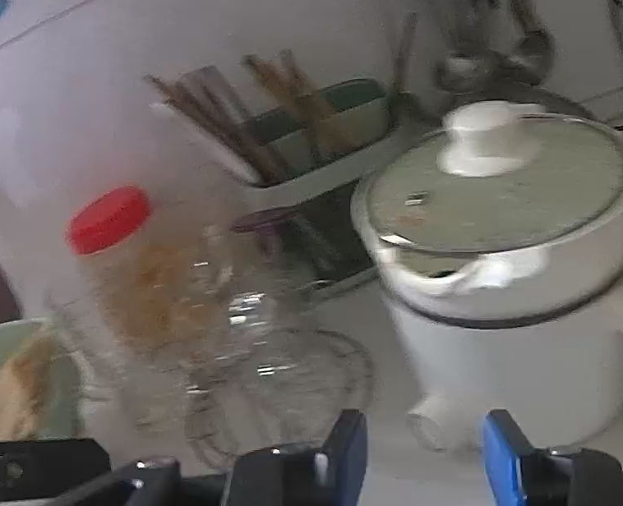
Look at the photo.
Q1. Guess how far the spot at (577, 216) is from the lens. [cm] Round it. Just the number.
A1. 29

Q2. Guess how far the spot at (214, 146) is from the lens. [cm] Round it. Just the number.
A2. 54

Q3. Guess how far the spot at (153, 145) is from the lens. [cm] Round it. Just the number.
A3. 61

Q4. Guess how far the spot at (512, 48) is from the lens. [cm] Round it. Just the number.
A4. 56

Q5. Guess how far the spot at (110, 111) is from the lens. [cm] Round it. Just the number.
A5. 59

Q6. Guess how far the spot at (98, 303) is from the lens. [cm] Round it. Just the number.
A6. 54

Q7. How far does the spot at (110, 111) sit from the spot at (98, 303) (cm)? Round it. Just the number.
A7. 19

